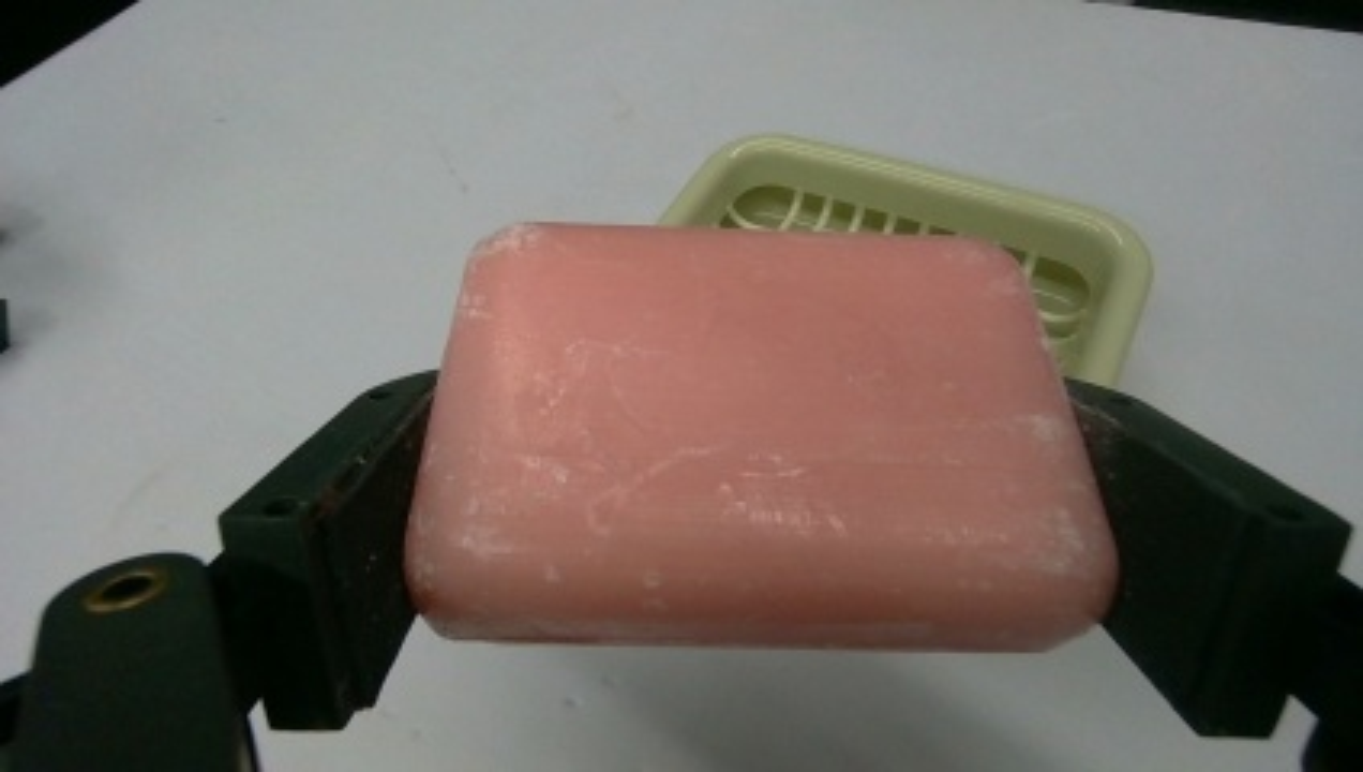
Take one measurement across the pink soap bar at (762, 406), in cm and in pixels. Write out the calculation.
Actual size ≈ 4.7 cm
Edge pixels: (758, 645), (766, 236)
Size in pixels = √((766 − 758)² + (645 − 236)²) = 409 px
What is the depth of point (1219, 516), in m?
0.066
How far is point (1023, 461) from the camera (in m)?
0.072
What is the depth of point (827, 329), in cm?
8.0
